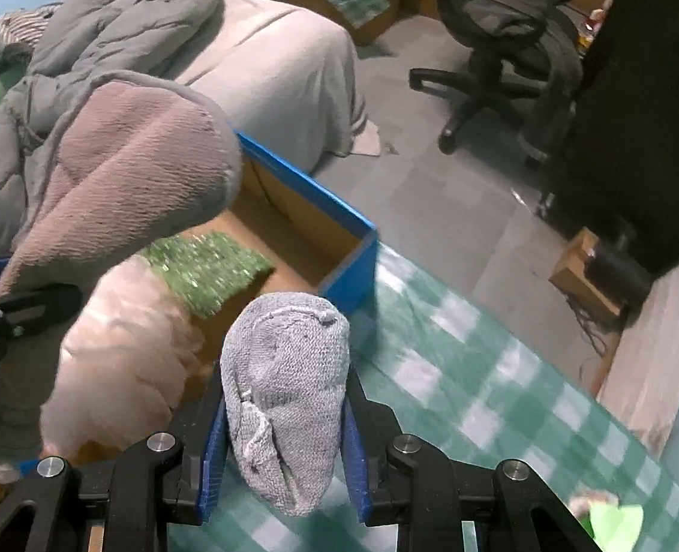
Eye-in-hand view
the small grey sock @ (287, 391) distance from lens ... 0.090 m.
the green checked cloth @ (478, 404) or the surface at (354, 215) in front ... The surface at (354, 215).
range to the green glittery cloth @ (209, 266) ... 0.283 m.
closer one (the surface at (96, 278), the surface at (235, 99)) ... The surface at (96, 278).
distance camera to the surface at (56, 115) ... 0.627 m.
